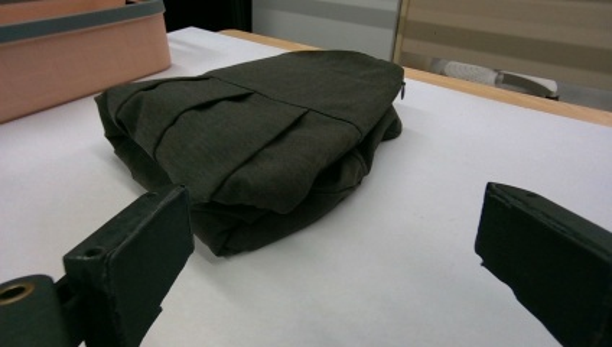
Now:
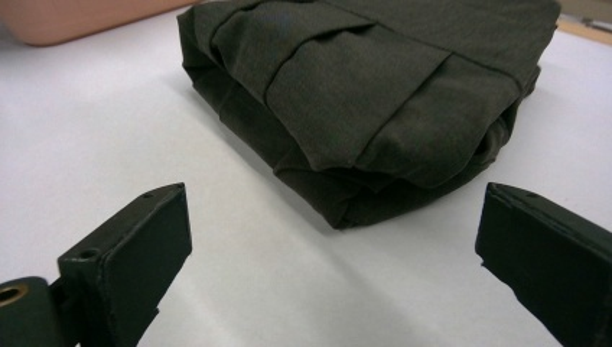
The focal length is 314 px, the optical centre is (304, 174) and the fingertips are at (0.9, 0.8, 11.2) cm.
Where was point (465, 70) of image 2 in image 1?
[319, 121]
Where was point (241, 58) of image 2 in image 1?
[139, 127]
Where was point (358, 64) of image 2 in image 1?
[226, 124]
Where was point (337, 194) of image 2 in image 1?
[216, 227]
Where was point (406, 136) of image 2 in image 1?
[255, 175]
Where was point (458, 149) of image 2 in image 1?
[297, 181]
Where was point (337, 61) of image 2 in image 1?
[209, 124]
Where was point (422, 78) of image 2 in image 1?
[278, 131]
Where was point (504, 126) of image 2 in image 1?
[362, 161]
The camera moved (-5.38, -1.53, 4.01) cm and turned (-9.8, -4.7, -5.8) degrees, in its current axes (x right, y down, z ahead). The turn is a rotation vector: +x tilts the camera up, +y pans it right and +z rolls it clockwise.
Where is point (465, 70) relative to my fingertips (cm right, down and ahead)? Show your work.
Same point in image 1: (319, 121)
Lens distortion: small
With the camera's turn undone = (319, 121) rotated by (9.8, 4.7, 5.8) degrees = (355, 66)
Disparity in x = 355 − 465 = -110 px
Pixels from centre = 355 − 304 = 51 px
Depth = (focal length × move right − pixels from centre × move ahead) / disparity = (314 × (-5.38) − 51 × 4.01) / (-110) = (-1689.32 − 204.51) / (-110) = -1893.83 / (-110) = 17.2 cm
Right of the camera = (x − centre x) × depth / focal length = (465 − 304) × 17.2 / 314 = 8.8 cm
Down from the camera = (y − centre y) × depth / focal length = (70 − 174) × 17.2 / 314 = -5.7 cm
Offset = (right, down, depth) − fingertips = (8.8, -5.7, 17.2) − (0.9, 0.8, 11.2) = (7.9, -6.5, 6.0) cm
Is that point where the fingertips would close? no
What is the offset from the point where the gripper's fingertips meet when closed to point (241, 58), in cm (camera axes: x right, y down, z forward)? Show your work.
Same point in image 1: (139, 127)
Lens distortion: small
With the camera's turn undone = (139, 127) rotated by (9.8, 4.7, 5.8) degrees = (172, 58)
Disparity in x = 172 − 241 = -69 px
Pixels from centre = 172 − 304 = -132 px
Depth = (focal length × move right − pixels from centre × move ahead) / disparity = (314 × (-5.38) − (-132) × 4.01) / (-69) = (-1689.32 − (-529.32)) / (-69) = -1160 / (-69) = 16.8 cm
Right of the camera = (x − centre x) × depth / focal length = (241 − 304) × 16.8 / 314 = -3.4 cm
Down from the camera = (y − centre y) × depth / focal length = (58 − 174) × 16.8 / 314 = -6.2 cm
Offset = (right, down, depth) − fingertips = (-3.4, -6.2, 16.8) − (0.9, 0.8, 11.2) = (-4.3, -7.0, 5.6) cm
Is that point where the fingertips would close? no
